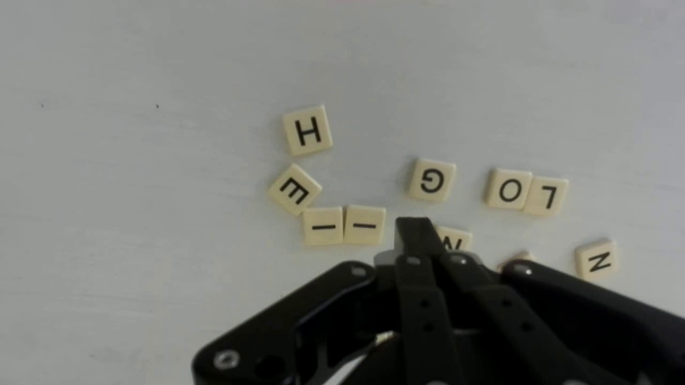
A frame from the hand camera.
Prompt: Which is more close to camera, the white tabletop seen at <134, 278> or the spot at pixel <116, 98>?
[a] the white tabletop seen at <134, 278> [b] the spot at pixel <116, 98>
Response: [b] the spot at pixel <116, 98>

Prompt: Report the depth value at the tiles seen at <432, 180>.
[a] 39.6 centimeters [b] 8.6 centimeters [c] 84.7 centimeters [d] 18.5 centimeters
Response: [d] 18.5 centimeters

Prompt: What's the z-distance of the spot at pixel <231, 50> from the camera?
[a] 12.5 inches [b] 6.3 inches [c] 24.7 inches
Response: [b] 6.3 inches

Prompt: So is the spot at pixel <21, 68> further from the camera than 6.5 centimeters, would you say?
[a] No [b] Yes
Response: [b] Yes

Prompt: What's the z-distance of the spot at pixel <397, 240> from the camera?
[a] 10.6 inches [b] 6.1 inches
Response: [b] 6.1 inches

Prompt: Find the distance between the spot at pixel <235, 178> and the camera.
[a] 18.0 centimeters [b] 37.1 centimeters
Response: [a] 18.0 centimeters

